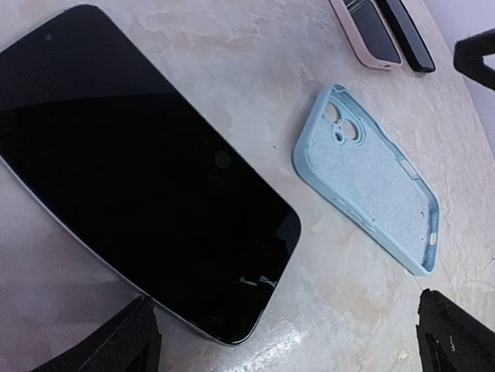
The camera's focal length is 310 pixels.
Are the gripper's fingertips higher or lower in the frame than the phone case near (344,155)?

Lower.

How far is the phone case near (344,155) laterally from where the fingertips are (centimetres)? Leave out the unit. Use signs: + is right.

4

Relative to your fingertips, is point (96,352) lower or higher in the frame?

Lower.

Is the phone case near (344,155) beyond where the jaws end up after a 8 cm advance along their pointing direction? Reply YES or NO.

YES.

